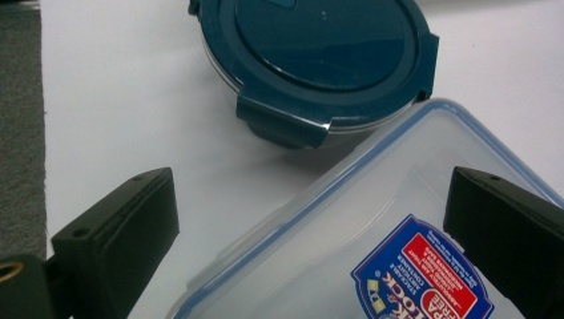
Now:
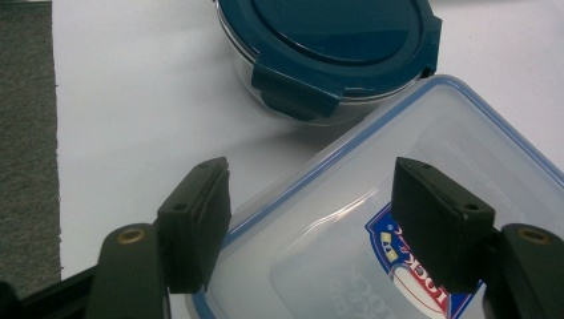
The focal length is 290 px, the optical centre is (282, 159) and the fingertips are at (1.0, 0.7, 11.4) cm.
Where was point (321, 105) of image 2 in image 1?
[309, 137]
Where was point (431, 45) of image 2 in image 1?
[427, 66]
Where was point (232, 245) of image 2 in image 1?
[209, 298]
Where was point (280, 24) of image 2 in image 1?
[265, 51]
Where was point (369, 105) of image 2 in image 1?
[362, 132]
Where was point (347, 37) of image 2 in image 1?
[338, 62]
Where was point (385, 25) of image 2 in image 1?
[378, 46]
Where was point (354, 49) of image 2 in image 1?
[345, 74]
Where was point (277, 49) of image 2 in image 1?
[262, 79]
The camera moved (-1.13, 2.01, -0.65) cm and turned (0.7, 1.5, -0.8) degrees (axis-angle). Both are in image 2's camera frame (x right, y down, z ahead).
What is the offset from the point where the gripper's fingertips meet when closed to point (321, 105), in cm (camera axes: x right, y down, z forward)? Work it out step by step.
Same point in image 1: (309, 137)
Lens distortion: small
Without the rotation = (309, 137) rotated by (-0.7, -1.5, 0.8) degrees = (302, 141)
Shift in y = 141 - 105 = 36 px
Pixels from centre = 141 - 159 = -18 px
Depth = (focal length * move down - pixels from centre * move ahead) / shift = (290 * 2.01 - (-18) * (-0.65)) / 36 = (582.9 - 11.7) / 36 = 571.2 / 36 = 15.9 cm
Right of the camera = (x - centre x) * depth / focal length = (321 - 282) * 15.9 / 290 = 2.1 cm
Down from the camera = (y - centre y) * depth / focal length = (105 - 159) * 15.9 / 290 = -3.0 cm
Offset = (right, down, depth) - fingertips = (2.1, -3.0, 15.9) - (1.0, 0.7, 11.4) = (1.1, -3.7, 4.5) cm
Between the fingers? no
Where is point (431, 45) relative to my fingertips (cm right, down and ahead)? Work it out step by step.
Same point in image 1: (427, 66)
Lens distortion: small
Without the rotation = (427, 66) rotated by (-0.7, -1.5, 0.8) degrees = (418, 73)
Shift in y = 73 - 45 = 28 px
Pixels from centre = 73 - 159 = -86 px
Depth = (focal length * move down - pixels from centre * move ahead) / shift = (290 * 2.01 - (-86) * (-0.65)) / 28 = (582.9 - 55.9) / 28 = 527 / 28 = 18.8 cm
Right of the camera: about 9.8 cm
Down from the camera: about -7.5 cm
Offset = (right, down, depth) - fingertips = (9.8, -7.5, 18.8) - (1.0, 0.7, 11.4) = (8.8, -8.2, 7.4) cm
Between the fingers? no
